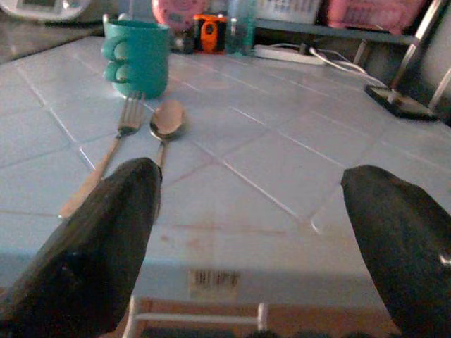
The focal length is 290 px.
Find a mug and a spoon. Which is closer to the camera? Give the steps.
Mug: at (135, 47), depth ≈ 33.7 cm
Spoon: at (166, 121), depth ≈ 30.4 cm
Comparison: 30.4 < 33.7
Answer: spoon
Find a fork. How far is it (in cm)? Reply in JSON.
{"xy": [130, 120], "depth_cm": 31.3}
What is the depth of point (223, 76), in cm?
52.3
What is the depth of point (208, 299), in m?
0.178
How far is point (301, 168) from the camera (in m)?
0.270
